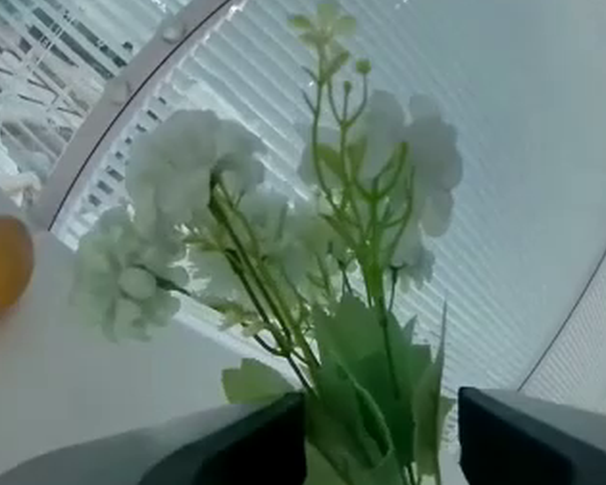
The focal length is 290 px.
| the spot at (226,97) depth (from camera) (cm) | 38 |
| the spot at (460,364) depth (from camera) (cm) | 57 |
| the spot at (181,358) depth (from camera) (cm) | 43 |
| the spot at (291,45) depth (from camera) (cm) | 38 |
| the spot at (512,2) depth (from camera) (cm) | 41 |
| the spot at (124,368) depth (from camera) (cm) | 41 |
